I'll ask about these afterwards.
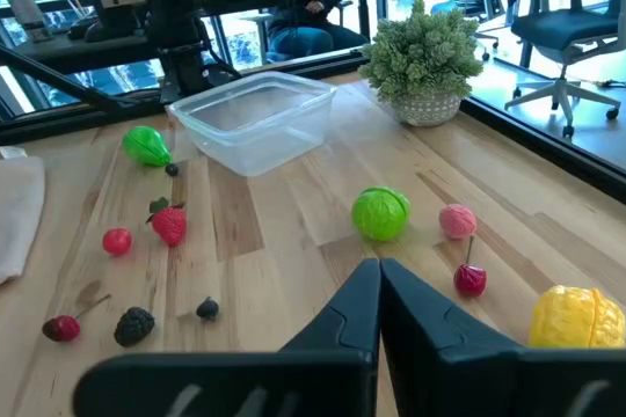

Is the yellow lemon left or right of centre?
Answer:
right
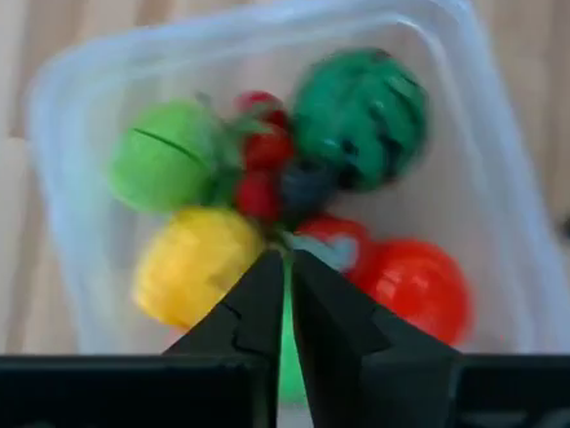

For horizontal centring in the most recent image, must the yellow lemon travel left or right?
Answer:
right
